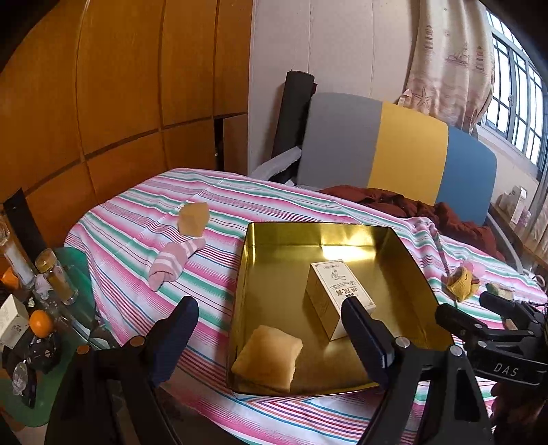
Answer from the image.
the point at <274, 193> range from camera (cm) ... 57
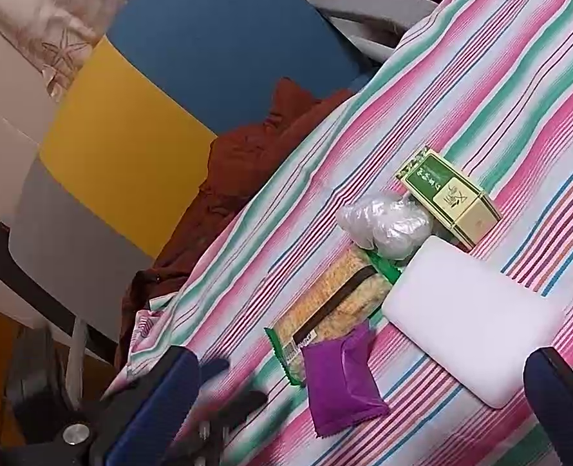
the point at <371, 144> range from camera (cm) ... 35
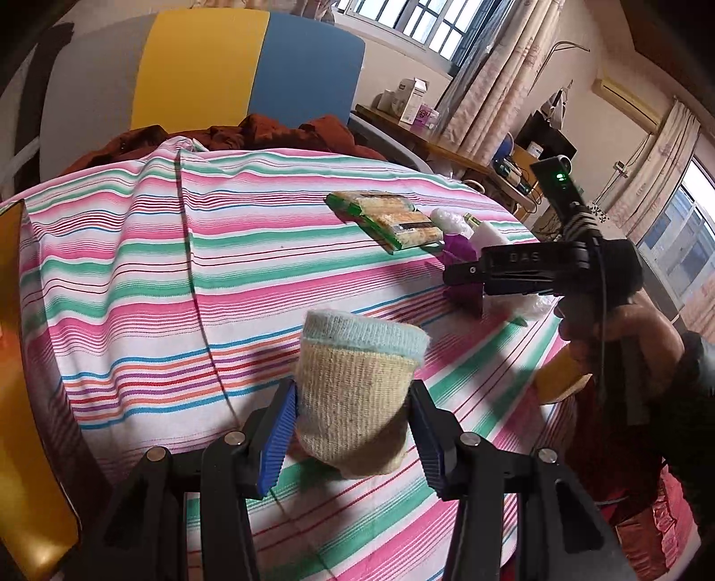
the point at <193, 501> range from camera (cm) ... 9
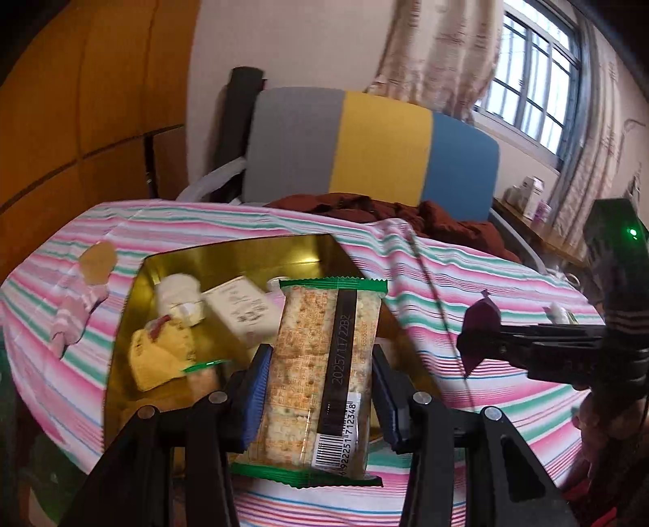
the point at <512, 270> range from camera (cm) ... 49
